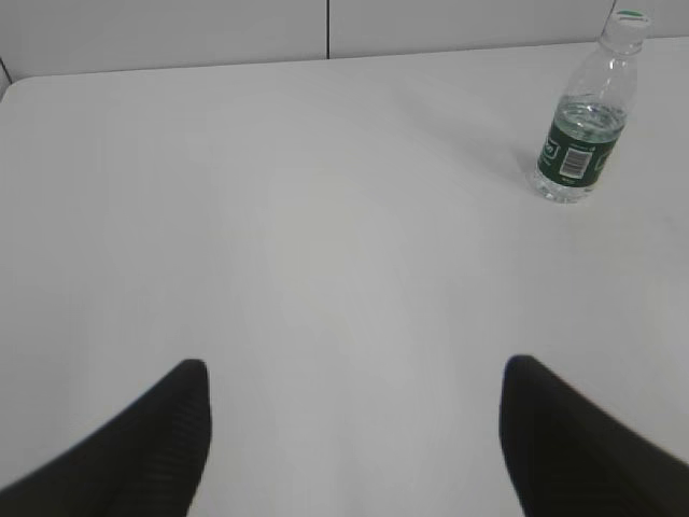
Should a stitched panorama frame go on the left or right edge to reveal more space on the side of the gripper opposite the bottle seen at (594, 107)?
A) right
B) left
B) left
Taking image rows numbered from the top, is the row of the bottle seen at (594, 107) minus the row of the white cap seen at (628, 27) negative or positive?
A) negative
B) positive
B) positive
